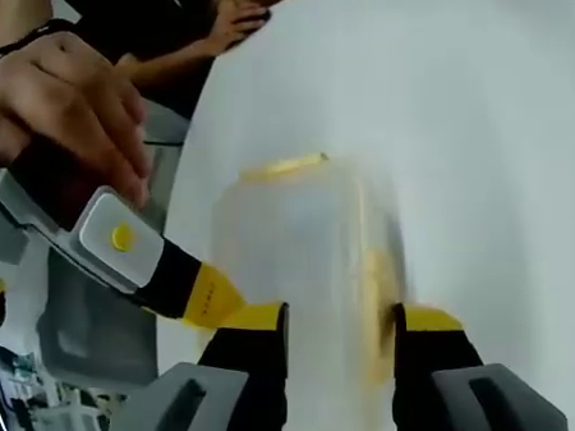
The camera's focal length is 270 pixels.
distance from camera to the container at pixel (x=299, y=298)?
roughly 20.9 centimetres
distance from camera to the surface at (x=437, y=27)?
roughly 20.7 centimetres
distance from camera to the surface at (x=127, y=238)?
roughly 7.9 centimetres
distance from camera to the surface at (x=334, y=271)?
roughly 19.9 centimetres
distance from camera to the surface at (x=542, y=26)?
roughly 13.1 centimetres
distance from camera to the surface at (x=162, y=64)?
roughly 50.7 centimetres
